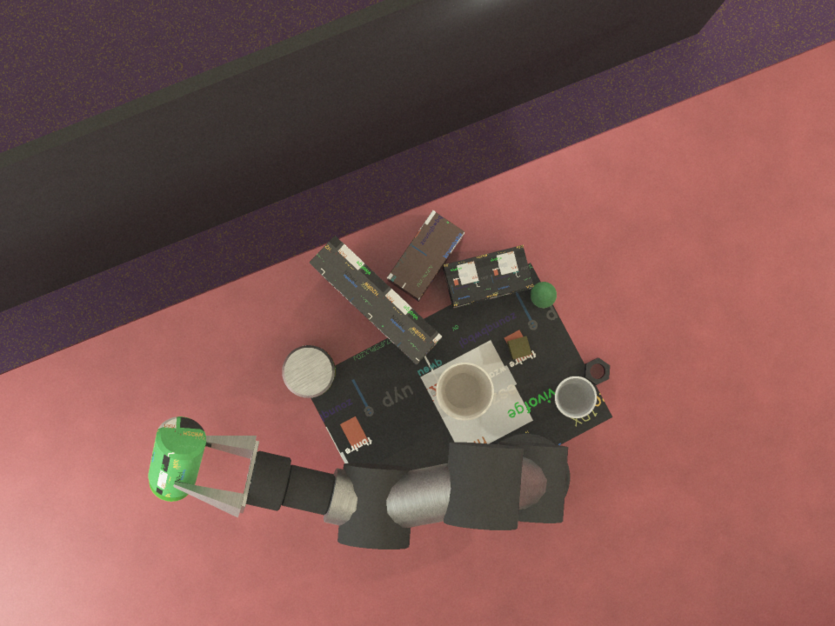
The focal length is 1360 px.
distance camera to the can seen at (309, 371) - 2.18 m
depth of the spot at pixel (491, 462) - 1.90 m
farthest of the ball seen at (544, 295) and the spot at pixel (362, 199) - the spot at pixel (362, 199)
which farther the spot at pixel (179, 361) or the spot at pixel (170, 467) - the spot at pixel (179, 361)
